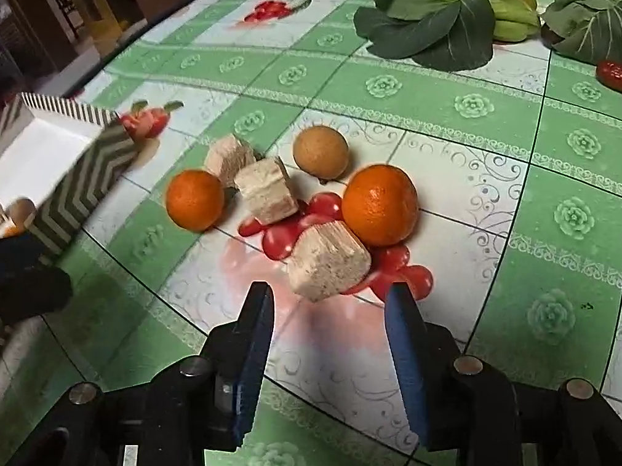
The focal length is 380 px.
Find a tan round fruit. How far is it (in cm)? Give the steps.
Pixel: (320, 152)
Endpoints: (308, 174), (335, 130)
Size in the image = sqrt((335 - 308)^2 + (174 - 130)^2) = 52 px
Physical size: about 2.5 cm
Depth = focal length * physical size / size in the image = 380 * 2.5 / 52 = 18.3 cm
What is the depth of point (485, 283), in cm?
13.8
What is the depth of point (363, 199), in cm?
14.2
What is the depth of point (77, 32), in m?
3.318
